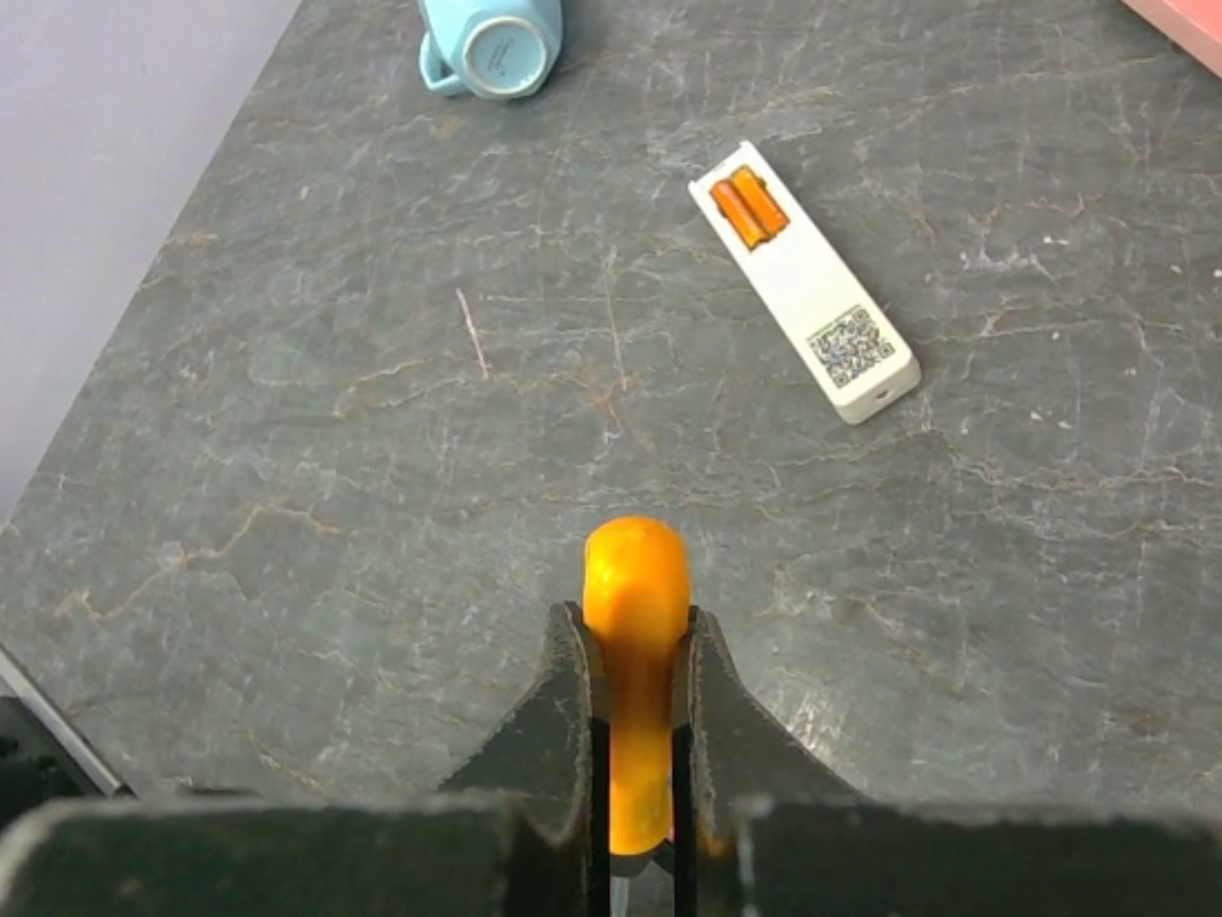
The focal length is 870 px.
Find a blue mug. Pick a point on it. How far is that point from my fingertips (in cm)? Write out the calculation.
Where the fingertips would meet: pixel (644, 626), depth: about 14.9 cm
Blue mug: pixel (495, 34), depth: about 46.5 cm
Forward = object depth - fingertip depth = 46.5 - 14.9 = 31.6 cm
Right of the fingertips: about -8.5 cm
Down from the fingertips: about -28.0 cm
Total distance = sqrt(forward^2 + right^2 + down^2) = sqrt(31.6^2 + (-8.5)^2 + (-28.0)^2) = 43.1 cm
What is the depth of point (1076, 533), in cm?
29.6
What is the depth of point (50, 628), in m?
0.576
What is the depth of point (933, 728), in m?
0.297
